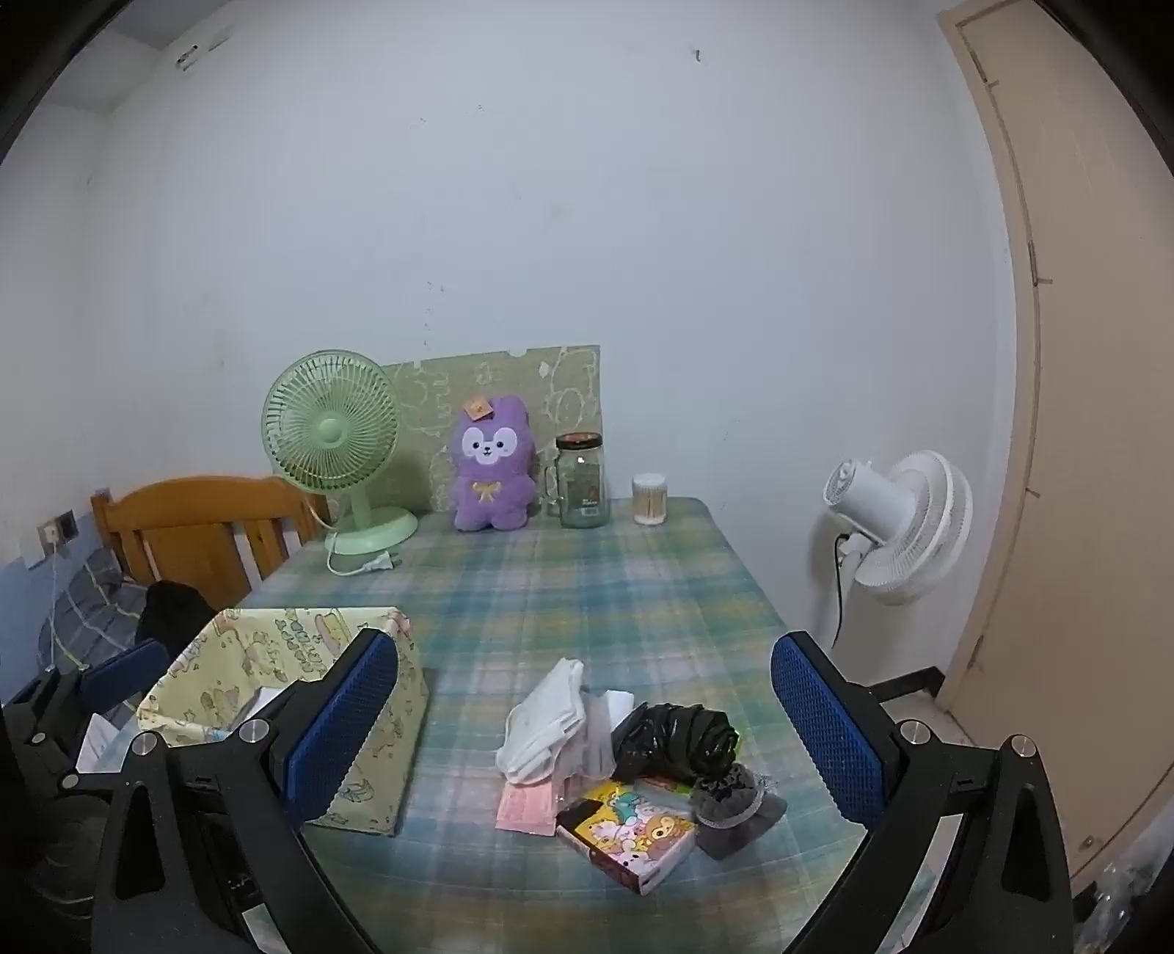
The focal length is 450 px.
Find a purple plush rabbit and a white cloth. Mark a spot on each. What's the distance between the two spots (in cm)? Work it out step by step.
Purple plush rabbit: at (495, 488), depth ≈ 70.2 cm
White cloth: at (548, 717), depth ≈ 25.4 cm
Gap across the image ≈ 19.5 cm
Depth gap = 70.2 − 25.4 = 44.8 cm
Total distance = √(gap across the image² + depth gap²) = √(19.5² + 44.8²) = 48.9 cm
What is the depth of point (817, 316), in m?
0.71
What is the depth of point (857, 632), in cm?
93.8
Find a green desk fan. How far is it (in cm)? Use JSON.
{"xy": [332, 419], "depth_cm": 55.1}
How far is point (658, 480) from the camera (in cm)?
73.1
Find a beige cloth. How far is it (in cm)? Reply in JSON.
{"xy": [246, 650], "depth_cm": 33.4}
